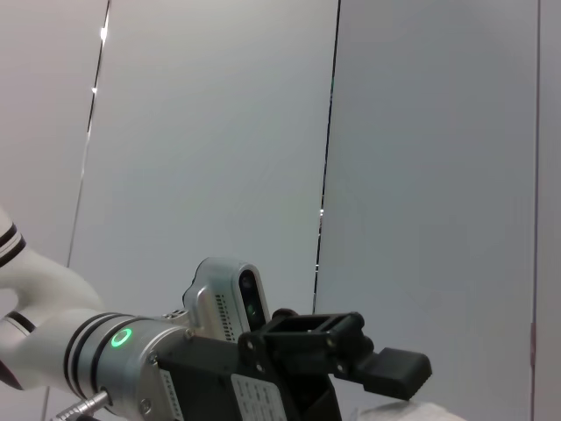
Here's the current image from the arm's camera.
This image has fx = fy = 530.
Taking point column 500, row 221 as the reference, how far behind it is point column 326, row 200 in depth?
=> Measured from the camera, point column 326, row 200 sits behind point column 500, row 221 by 11.6 in.
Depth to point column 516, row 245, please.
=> The picture puts point column 516, row 245 at a depth of 24.5 in.
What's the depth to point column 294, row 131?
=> The depth of point column 294, row 131 is 36.6 in.
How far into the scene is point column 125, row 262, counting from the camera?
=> In camera coordinates, point column 125, row 262 has a depth of 30.6 in.
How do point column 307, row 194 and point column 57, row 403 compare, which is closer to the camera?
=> Point column 307, row 194 and point column 57, row 403 differ in depth, and the closer of them is point column 57, row 403.
